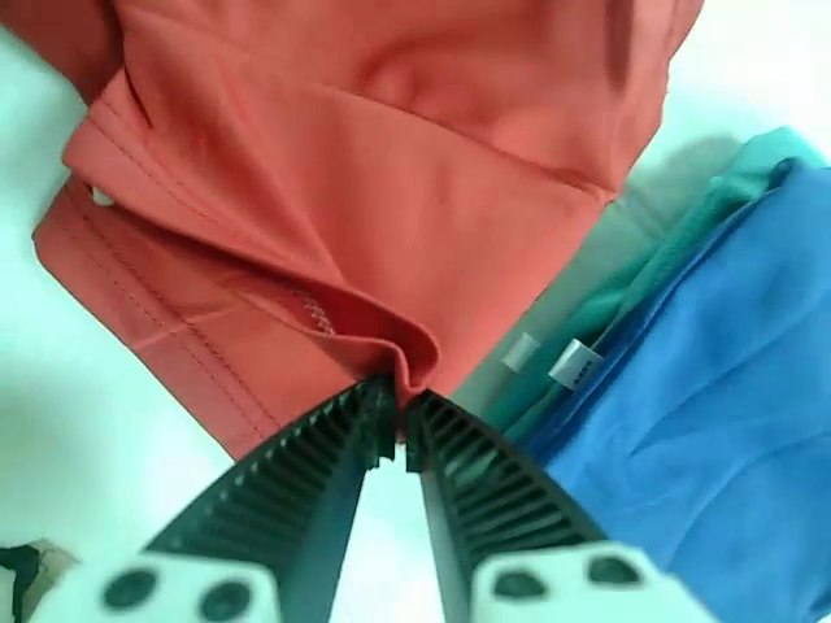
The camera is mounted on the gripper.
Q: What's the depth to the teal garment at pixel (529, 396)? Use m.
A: In this image, the depth of the teal garment at pixel (529, 396) is roughly 0.186 m.
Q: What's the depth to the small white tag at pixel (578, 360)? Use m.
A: In this image, the depth of the small white tag at pixel (578, 360) is roughly 0.172 m.
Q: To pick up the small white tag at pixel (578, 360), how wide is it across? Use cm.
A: The width of the small white tag at pixel (578, 360) is 1.0 cm.
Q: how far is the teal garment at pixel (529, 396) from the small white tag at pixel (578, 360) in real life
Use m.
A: The direct distance between the small white tag at pixel (578, 360) and the teal garment at pixel (529, 396) works out to 0.022 m.
